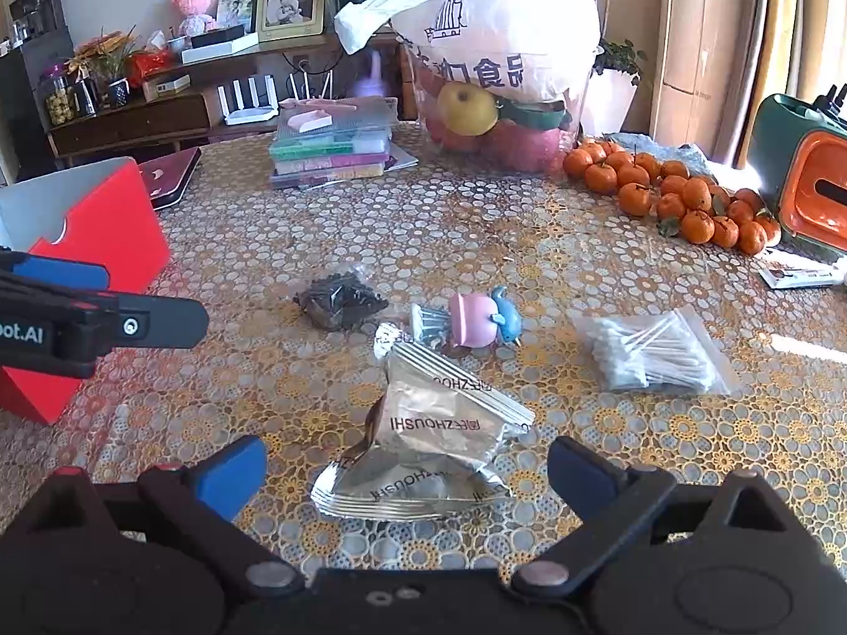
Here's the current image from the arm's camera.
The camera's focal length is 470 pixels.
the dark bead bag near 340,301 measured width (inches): 1.7
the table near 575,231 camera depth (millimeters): 399
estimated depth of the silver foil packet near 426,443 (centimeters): 20.6
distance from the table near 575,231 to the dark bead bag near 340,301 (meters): 0.230
